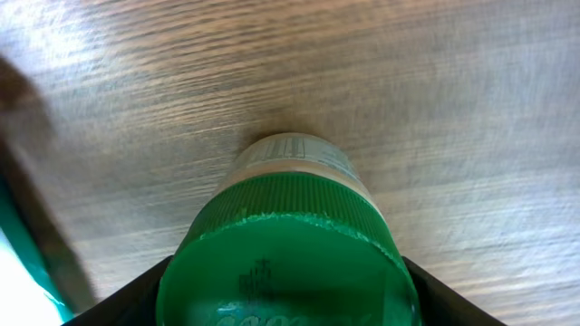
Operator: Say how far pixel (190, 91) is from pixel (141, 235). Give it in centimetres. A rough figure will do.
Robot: It comes to 9 cm.
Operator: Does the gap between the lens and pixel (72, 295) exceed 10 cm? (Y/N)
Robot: Y
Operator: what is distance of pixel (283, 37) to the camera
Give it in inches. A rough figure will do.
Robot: The depth is 5 in.
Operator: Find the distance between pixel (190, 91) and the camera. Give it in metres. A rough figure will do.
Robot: Its depth is about 0.14 m.
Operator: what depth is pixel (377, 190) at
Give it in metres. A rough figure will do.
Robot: Estimated at 0.15 m.
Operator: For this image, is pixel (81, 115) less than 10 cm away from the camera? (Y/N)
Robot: N
